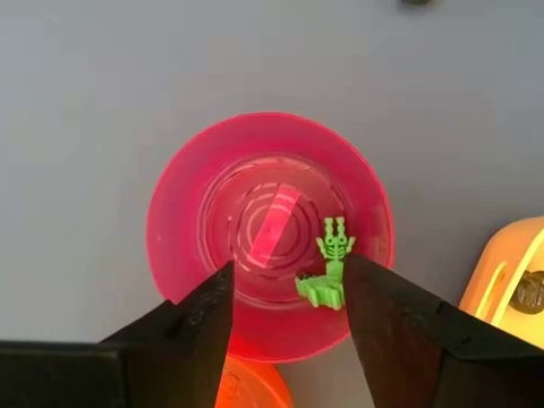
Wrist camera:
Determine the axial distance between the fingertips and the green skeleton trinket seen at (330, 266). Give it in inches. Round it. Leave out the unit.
3

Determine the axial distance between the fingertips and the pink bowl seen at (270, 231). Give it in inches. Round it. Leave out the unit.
4

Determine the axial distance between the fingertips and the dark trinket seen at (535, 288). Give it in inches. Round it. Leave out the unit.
2

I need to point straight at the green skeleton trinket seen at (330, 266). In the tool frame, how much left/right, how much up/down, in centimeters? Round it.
3 right, 4 down

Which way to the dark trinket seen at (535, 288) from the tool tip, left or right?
right

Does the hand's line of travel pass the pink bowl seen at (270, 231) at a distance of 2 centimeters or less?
No.

